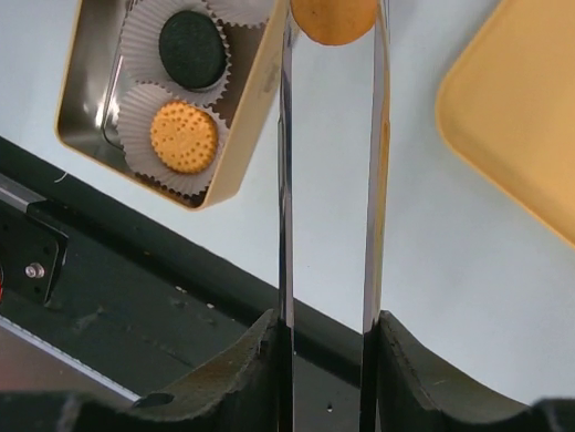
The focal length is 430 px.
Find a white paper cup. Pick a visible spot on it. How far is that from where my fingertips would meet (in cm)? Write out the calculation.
Where the fingertips would meet: pixel (329, 317), depth ≈ 14.9 cm
White paper cup: pixel (137, 60), depth ≈ 28.3 cm
Ahead = object depth - fingertip depth = 28.3 - 14.9 = 13.4 cm
Right of the fingertips ≈ -12.8 cm
Down from the fingertips ≈ -15.4 cm
Straight-line distance = sqrt(ahead^2 + right^2 + down^2) = sqrt(13.4^2 + (-12.8)^2 + (-15.4)^2) = 24.1 cm
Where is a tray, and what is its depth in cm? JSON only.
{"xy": [563, 113], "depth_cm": 26.1}
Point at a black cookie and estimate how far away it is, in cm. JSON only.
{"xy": [191, 50], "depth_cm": 27.8}
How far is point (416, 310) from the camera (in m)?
0.32
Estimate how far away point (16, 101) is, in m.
0.33
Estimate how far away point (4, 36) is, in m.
0.32
